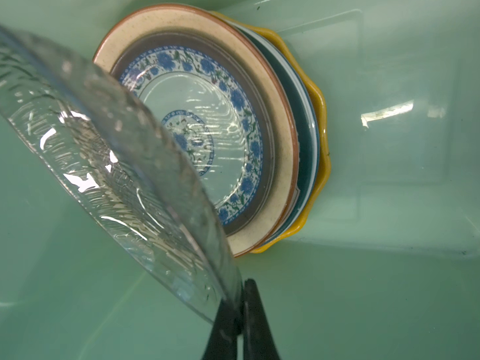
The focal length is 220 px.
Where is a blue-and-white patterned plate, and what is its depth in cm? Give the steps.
Position in the image: (197, 91)
Edge pixels: (151, 35), (265, 192)
Size in the image = sqrt((265 - 151)^2 + (192 - 35)^2) = 194 px
Real size: about 11.8 cm
Distance from the camera = focal length * real size / size in the image = 220 * 11.8 / 194 = 13.4 cm
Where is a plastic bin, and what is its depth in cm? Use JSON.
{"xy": [400, 284], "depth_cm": 16.1}
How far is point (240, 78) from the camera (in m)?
0.124
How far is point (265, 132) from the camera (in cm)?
13.1
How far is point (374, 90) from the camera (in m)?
0.157
